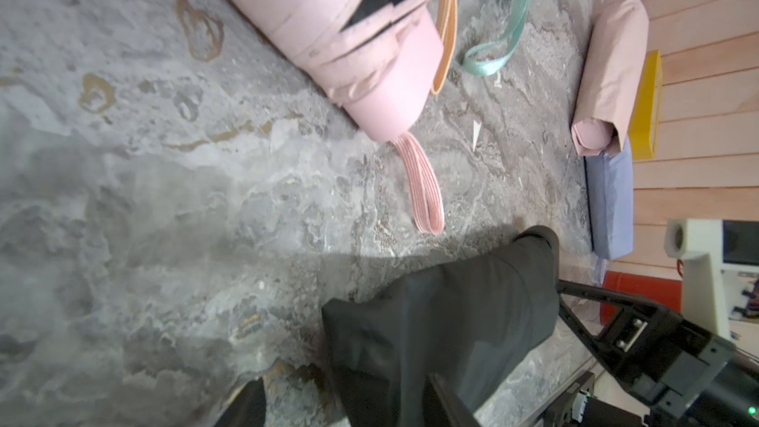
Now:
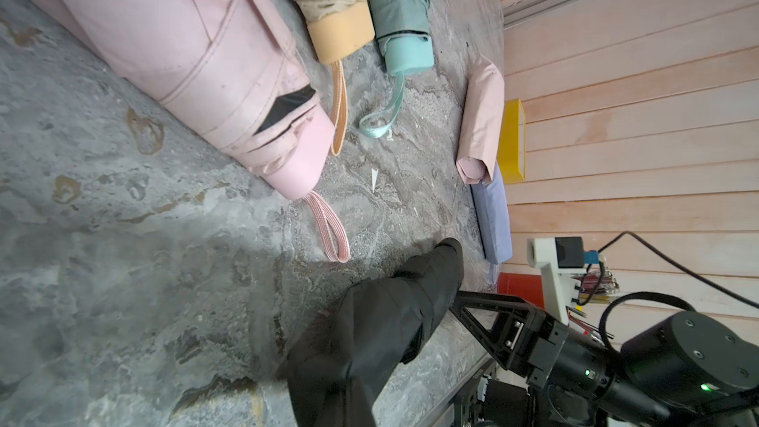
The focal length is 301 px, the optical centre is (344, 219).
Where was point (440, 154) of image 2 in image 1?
[553, 114]
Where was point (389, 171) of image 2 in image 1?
[494, 127]
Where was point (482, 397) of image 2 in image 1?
[578, 417]
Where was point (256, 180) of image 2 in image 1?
[336, 115]
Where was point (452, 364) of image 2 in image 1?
[545, 373]
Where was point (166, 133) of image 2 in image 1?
[227, 34]
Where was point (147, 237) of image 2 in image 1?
[199, 172]
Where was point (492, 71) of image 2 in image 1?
[633, 6]
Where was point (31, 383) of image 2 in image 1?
[52, 345]
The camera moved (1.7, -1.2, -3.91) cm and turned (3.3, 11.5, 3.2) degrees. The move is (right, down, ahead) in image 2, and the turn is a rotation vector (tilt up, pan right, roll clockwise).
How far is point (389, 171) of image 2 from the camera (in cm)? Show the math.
Match in image 1: (494, 127)
Lens distortion: small
With the camera's turn undone = (494, 127) rotated by (-3.3, -11.5, -3.2) degrees = (419, 146)
Parallax in x = 419 - 389 = 30 px
Pixels from centre = 419 - 344 = 75 px
Depth = (focal length · move right - pixels from centre · move ahead) / parallax = (301 · 1.7 - 75 · (-3.91)) / 30 = (511.7 - (-293.25)) / 30 = 804.95 / 30 = 26.8 cm
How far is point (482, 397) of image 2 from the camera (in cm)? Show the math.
Match in image 1: (578, 417)
Lens distortion: small, but non-square pixels can throw off triangulation
Estimated depth ≈ 42.3 cm
